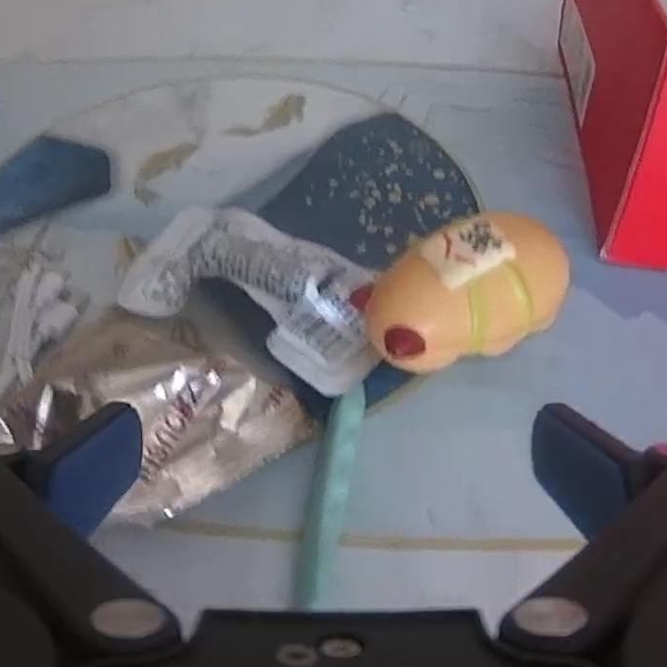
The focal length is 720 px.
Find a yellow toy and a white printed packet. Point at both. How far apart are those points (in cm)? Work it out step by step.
Yellow toy: pixel (470, 296), depth: about 22.5 cm
White printed packet: pixel (263, 282), depth: about 25.8 cm
Gap across the image: about 6.9 cm
Depth gap = 25.8 - 22.5 = 3.3 cm
Distance = sqrt(gap across the image^2 + depth gap^2) = sqrt(6.9^2 + 3.3^2) = 7.6 cm
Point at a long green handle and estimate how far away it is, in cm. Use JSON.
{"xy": [335, 483], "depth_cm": 21.6}
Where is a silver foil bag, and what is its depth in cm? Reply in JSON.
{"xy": [167, 407], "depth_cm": 19.7}
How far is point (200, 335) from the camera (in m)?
0.261
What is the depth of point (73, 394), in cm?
18.5
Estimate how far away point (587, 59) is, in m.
0.349
